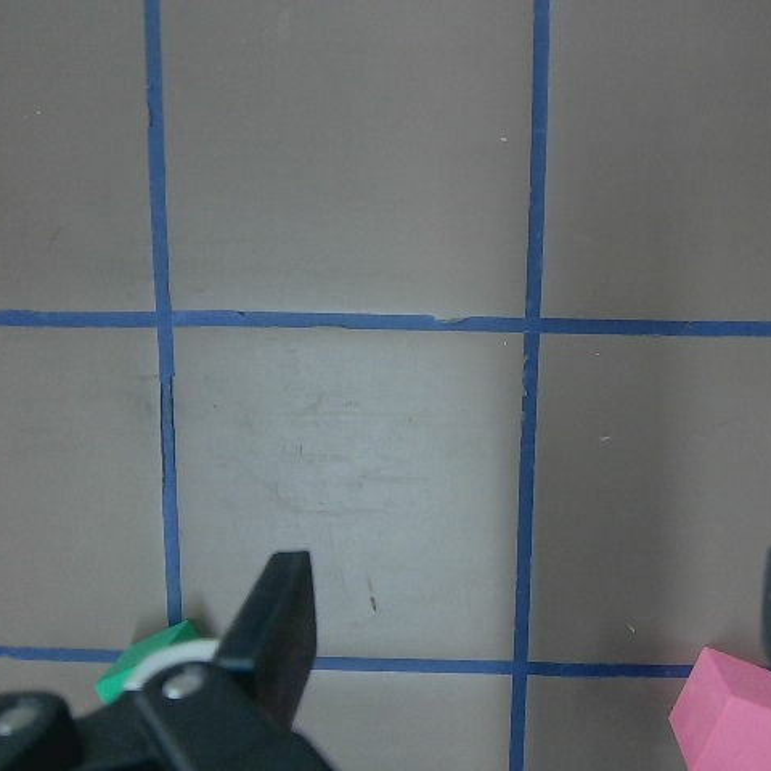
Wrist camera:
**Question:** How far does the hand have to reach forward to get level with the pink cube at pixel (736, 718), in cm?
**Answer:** Approximately 25.6 centimetres.

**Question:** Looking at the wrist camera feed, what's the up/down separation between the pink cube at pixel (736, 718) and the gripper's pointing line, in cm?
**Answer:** 22.1 centimetres down.

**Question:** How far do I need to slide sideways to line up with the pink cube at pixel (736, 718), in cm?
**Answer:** 13.5 centimetres right.

